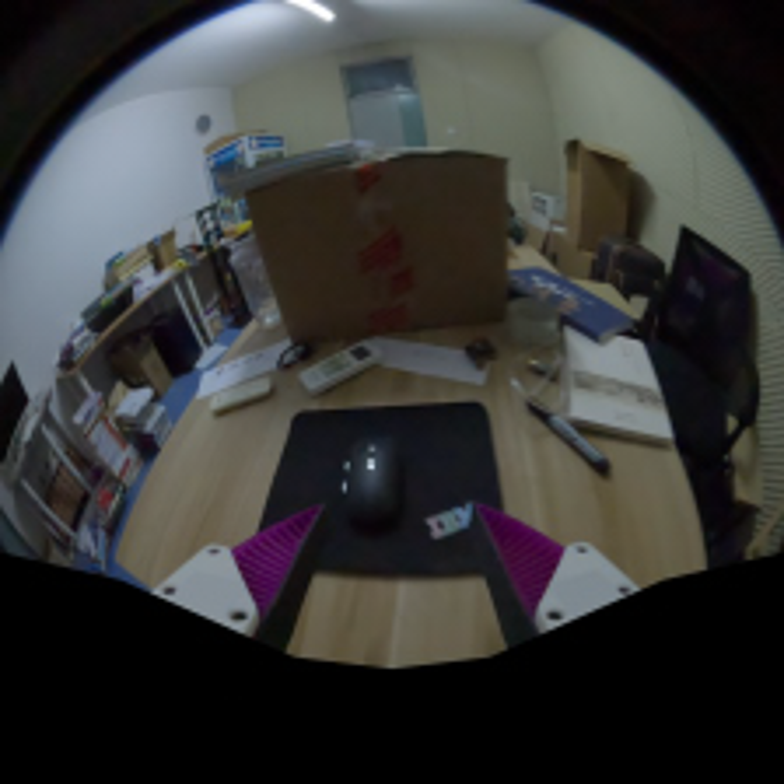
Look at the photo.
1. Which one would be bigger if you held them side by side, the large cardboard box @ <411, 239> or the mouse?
The large cardboard box.
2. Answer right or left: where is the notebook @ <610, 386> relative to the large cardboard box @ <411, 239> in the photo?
Right.
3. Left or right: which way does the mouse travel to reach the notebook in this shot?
Right.
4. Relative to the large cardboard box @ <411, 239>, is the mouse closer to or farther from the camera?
Closer.
